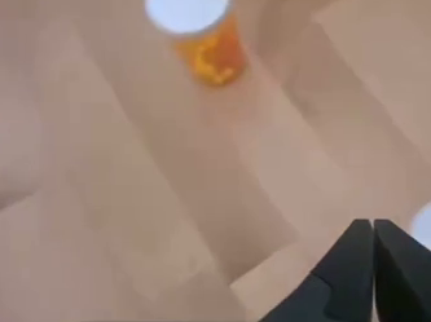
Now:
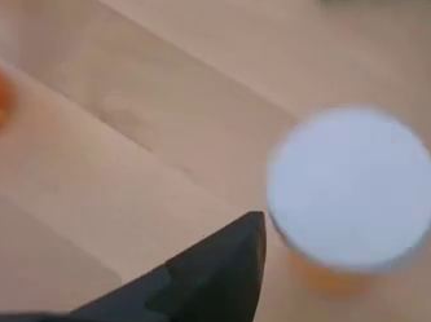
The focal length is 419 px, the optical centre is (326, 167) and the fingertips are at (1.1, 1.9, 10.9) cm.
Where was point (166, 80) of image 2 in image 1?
[340, 91]
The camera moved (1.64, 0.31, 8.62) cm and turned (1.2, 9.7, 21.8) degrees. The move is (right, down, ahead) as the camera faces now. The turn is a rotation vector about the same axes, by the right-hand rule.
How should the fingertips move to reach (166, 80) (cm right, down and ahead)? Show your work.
Match in image 1: (340, 91)
Lens distortion: small
Corrected for the turn = (340, 91) rotated by (-1.2, -9.7, -21.8) degrees = (242, 113)
Disparity in x = 242 - 166 = 76 px
Pixels from centre = 242 - 326 = -84 px
Depth = (focal length * move right - pixels from centre * move ahead) / disparity = (419 * 1.64 - (-84) * 8.62) / 76 = (687.16 - (-724.08)) / 76 = 1411.24 / 76 = 18.6 cm
Right of the camera = (x - centre x) * depth / focal length = (166 - 326) * 18.6 / 419 = -7.1 cm
Down from the camera = (y - centre y) * depth / focal length = (80 - 167) * 18.6 / 419 = -3.9 cm
Offset = (right, down, depth) - fingertips = (-7.1, -3.9, 18.6) - (1.1, 1.9, 10.9) = (-8.2, -5.8, 7.7) cm
Between the fingers? no
